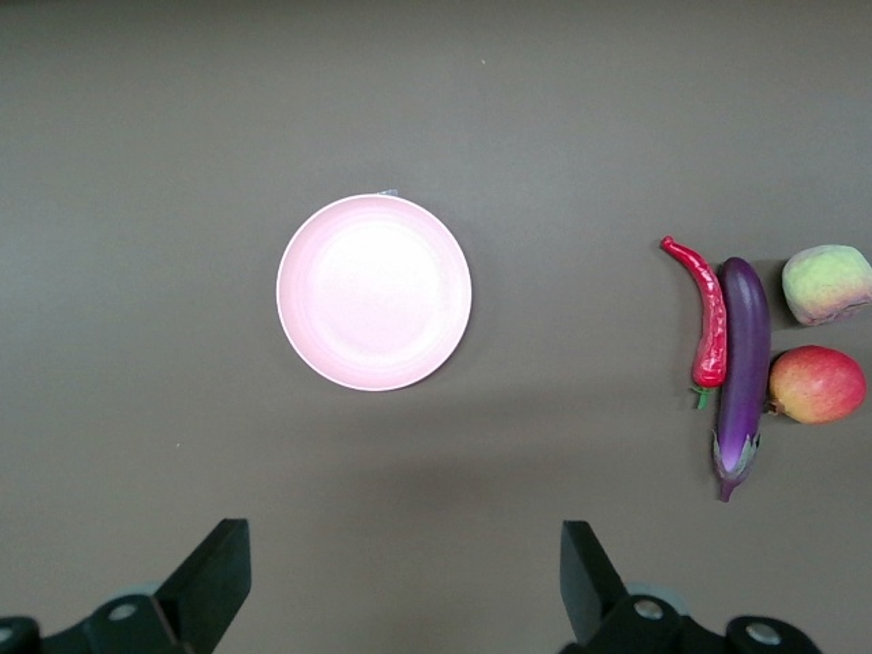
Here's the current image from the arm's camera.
| fingertip distance (the pink plate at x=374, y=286) (cm) | 40 |
